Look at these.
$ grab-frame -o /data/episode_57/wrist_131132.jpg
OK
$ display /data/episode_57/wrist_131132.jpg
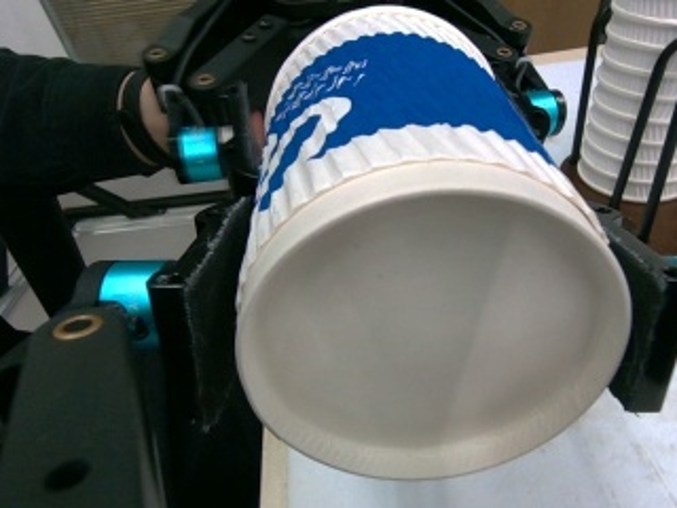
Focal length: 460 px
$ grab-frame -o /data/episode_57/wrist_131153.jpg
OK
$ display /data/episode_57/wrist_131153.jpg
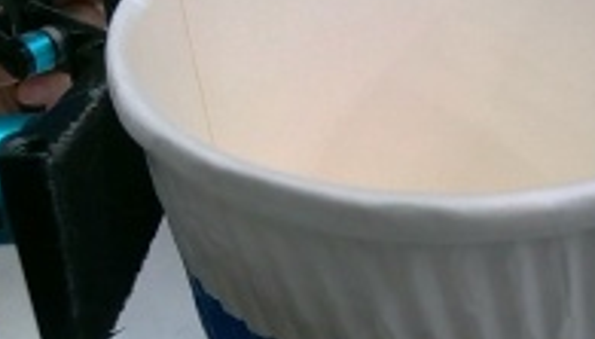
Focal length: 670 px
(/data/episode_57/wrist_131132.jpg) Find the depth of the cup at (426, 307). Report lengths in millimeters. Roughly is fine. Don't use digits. seventy-one millimetres
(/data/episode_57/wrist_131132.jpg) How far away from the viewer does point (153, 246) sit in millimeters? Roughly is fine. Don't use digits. one thousand four hundred seventy-four millimetres
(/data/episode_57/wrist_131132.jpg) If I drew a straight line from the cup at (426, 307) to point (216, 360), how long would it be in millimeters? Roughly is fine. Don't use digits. forty-one millimetres
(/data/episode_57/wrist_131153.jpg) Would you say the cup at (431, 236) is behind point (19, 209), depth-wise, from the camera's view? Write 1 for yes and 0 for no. 0
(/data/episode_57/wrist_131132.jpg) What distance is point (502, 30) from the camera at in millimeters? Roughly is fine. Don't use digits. one hundred fifty-seven millimetres
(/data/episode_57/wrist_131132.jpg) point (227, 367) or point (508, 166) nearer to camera point (508, 166)
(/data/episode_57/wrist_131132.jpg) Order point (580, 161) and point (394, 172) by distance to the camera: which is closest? point (394, 172)
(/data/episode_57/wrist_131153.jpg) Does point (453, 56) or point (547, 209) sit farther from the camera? point (453, 56)
